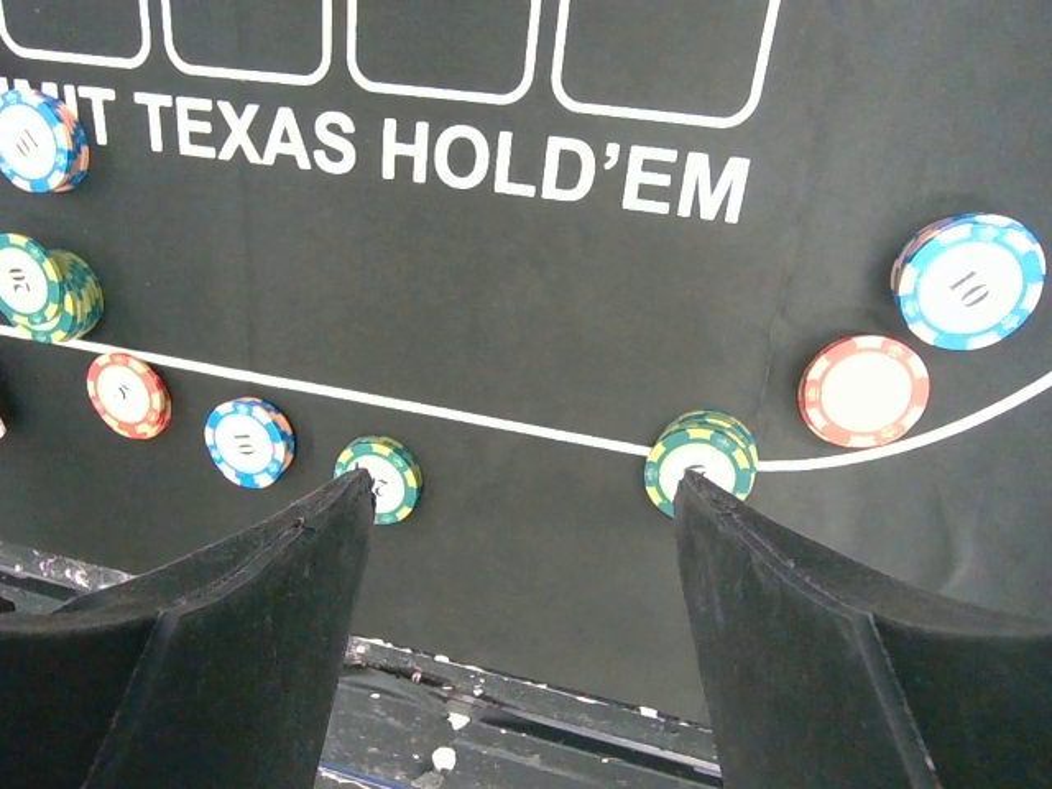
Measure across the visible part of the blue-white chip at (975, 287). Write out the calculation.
Actual size ≈ 4.1 cm
Edge pixels: (934, 232), (1010, 333)
Size in pixels = √((1010 - 934)² + (333 - 232)²) = 126 px
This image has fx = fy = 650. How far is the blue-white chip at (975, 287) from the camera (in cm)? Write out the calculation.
Depth = focal length × actual size / size in pixels = 650 × 4.1 / 126 = 21.2 cm
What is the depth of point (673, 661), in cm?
29.6
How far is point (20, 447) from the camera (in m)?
0.341
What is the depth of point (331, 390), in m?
0.289
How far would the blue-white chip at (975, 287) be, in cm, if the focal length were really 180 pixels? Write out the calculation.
Depth = focal length × actual size / size in pixels = 180 × 4.1 / 126 = 5.9 cm
